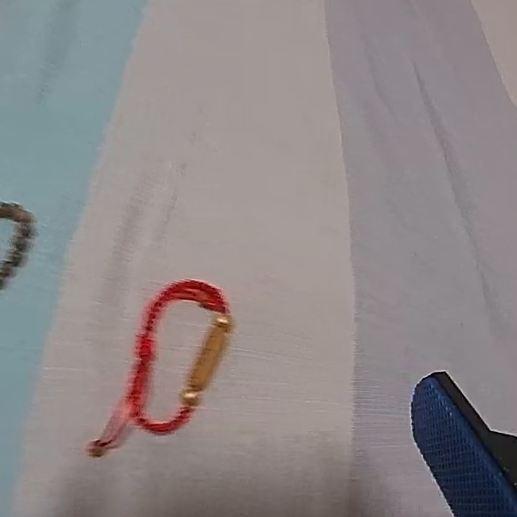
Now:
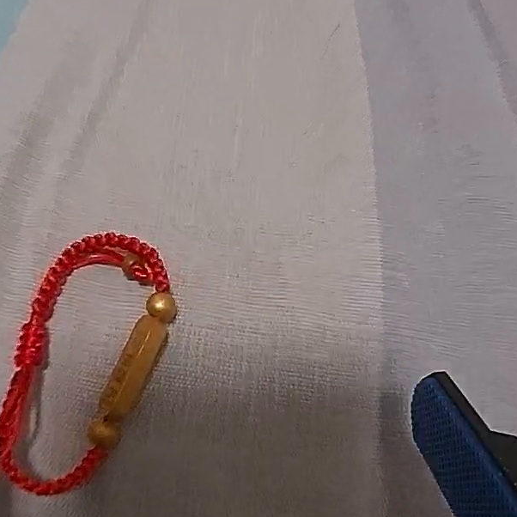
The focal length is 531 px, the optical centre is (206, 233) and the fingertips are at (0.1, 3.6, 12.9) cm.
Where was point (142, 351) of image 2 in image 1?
[213, 346]
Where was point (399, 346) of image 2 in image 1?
[369, 362]
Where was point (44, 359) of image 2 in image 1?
[151, 355]
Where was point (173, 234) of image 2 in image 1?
[228, 279]
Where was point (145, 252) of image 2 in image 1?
[212, 291]
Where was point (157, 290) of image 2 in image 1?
[220, 313]
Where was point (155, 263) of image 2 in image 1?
[218, 297]
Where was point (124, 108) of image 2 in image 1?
[191, 201]
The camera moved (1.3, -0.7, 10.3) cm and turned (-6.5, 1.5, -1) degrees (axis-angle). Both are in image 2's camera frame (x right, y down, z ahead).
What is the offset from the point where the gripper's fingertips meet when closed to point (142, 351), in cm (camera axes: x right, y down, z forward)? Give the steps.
In image 1: (213, 346)
Lens distortion: small
With the camera's turn undone = (213, 346) rotated by (6.5, -1.5, 1) degrees = (198, 284)
Parallax in y = 284 - 351 = -67 px
Pixels from centre = 284 - 233 = 51 px
Depth = (focal length * move down - pixels from centre * move ahead) / parallax = (531 * (-0.7) - 51 * 10.3) / (-67) = (-371.7 - 525.3) / (-67) = -897 / (-67) = 13.4 cm
Right of the camera = (x - centre x) * depth / focal length = (142 - 206) * 13.4 / 531 = -1.6 cm
Down from the camera = (y - centre y) * depth / focal length = (351 - 233) * 13.4 / 531 = 3.0 cm
From the fingertips = (right, down, depth) - fingertips = (-1.6, 3.0, 13.4) - (0.1, 3.6, 12.9) = (-1.7, -0.6, 0.5) cm
Between the fingers? maybe
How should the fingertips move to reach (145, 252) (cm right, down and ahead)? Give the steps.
In image 1: (212, 291)
Lens distortion: small
With the camera's turn undone = (212, 291) rotated by (6.5, -1.5, 1) degrees = (198, 231)
Parallax in x = 198 - 145 = 53 px
Pixels from centre = 198 - 206 = -8 px
Depth = (focal length * move right - pixels from centre * move ahead) / parallax = (531 * 1.3 - (-8) * 10.3) / 53 = (690.3 - (-82.4)) / 53 = 772.7 / 53 = 14.6 cm
Right of the camera = (x - centre x) * depth / focal length = (145 - 206) * 14.6 / 531 = -1.7 cm
Down from the camera = (y - centre y) * depth / focal length = (252 - 233) * 14.6 / 531 = 0.5 cm
From the fingertips = (right, down, depth) - fingertips = (-1.7, 0.5, 14.6) - (0.1, 3.6, 12.9) = (-1.8, -3.1, 1.7) cm
Between the fingers? no
